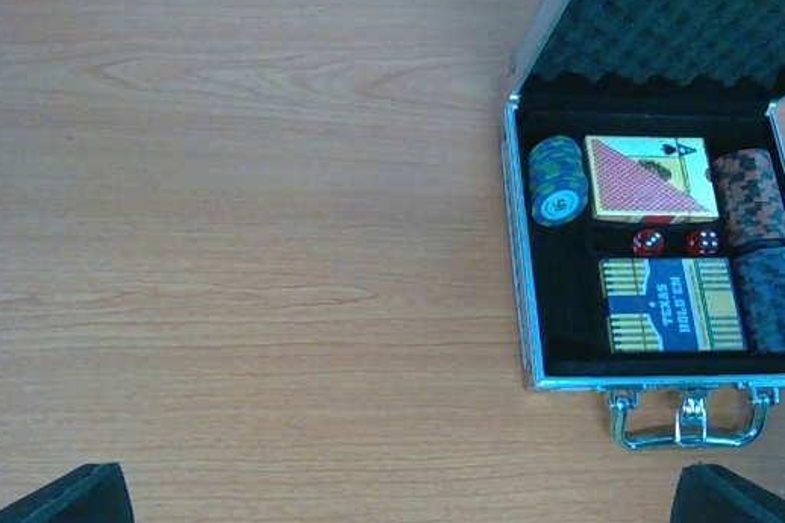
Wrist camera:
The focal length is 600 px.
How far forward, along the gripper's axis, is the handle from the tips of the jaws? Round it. Around 24 centimeters to go.
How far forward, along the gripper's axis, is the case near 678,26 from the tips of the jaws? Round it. Around 33 centimeters to go.
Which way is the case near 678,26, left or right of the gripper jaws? I'm going with right.
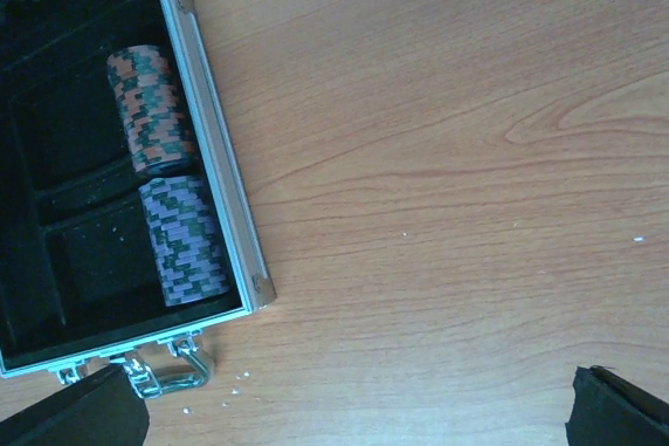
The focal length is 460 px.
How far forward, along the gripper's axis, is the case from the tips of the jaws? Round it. Around 20 centimeters to go.
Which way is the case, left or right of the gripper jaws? I'm going with left.
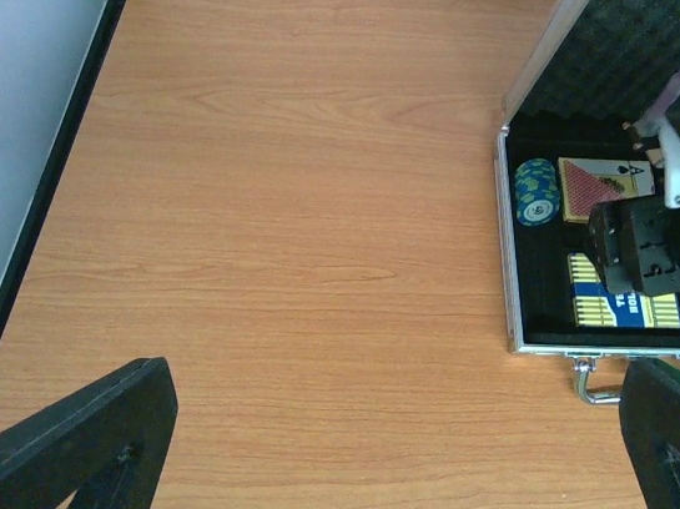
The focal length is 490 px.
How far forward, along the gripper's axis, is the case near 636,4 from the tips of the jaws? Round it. Around 25 centimeters to go.
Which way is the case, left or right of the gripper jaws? I'm going with right.
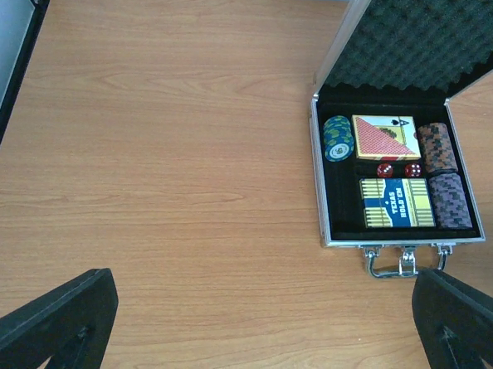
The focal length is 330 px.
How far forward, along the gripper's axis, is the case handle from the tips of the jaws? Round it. Around 24 centimeters to go.
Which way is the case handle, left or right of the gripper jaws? I'm going with right.
